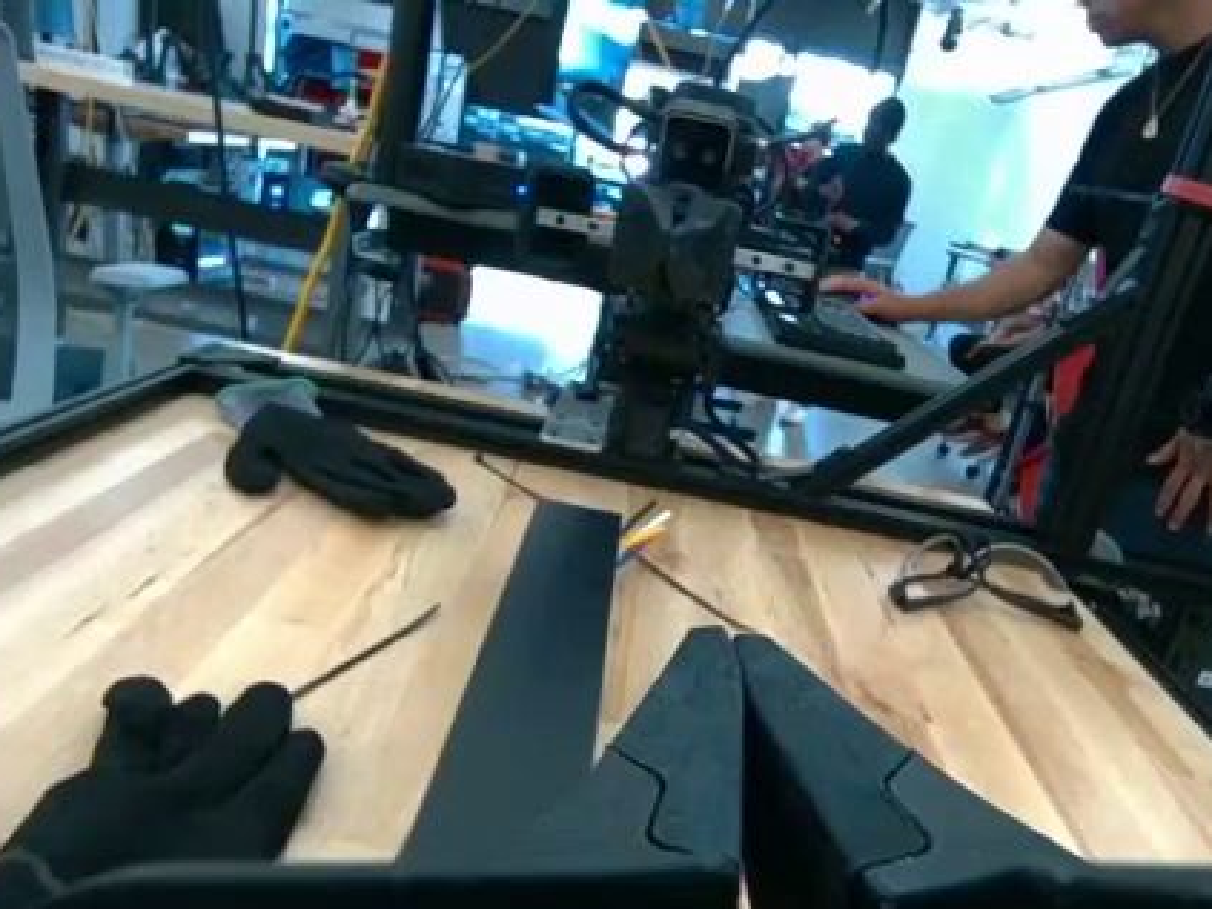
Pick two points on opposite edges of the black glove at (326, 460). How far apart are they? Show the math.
Actual span ≈ 14.1 cm
Edges: (236, 443), (447, 484)
Span in pixels = √((447 − 236)² + (484 − 443)²) = 215 px
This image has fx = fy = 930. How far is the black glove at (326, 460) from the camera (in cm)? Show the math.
Depth = focal length × actual span / span in pixels = 930 × 14.1 / 215 = 61.0 cm
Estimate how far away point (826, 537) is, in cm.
72.4
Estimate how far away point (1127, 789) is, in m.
0.463
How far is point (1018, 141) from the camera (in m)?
3.698
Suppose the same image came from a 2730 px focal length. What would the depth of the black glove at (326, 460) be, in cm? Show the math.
Depth = focal length × actual span / span in pixels = 2730 × 14.1 / 215 = 179.0 cm
